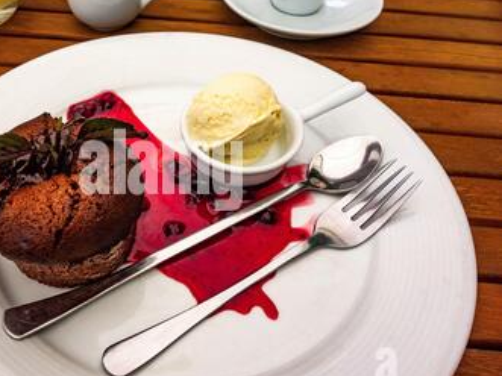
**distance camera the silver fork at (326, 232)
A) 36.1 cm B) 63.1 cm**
A)

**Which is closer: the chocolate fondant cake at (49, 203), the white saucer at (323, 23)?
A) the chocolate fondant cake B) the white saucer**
A)

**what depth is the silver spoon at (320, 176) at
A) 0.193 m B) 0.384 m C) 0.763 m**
B)

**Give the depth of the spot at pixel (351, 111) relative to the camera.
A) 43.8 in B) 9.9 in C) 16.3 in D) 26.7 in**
C)

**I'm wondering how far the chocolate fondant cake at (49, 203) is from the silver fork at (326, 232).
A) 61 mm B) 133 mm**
B)

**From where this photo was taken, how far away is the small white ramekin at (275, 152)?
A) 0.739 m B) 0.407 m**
B)

